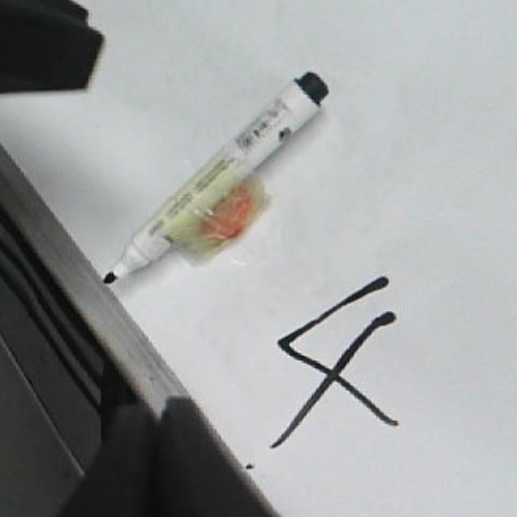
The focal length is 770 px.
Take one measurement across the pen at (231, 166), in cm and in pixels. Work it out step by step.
Actual size ~ 13.4 cm
Edge pixels: (110, 282), (321, 80)
Apparent size = sqrt((321 - 110)**2 + (282 - 80)**2) = 292 px
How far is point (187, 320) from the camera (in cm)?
35.1
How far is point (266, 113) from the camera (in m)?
0.320
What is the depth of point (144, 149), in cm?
38.3
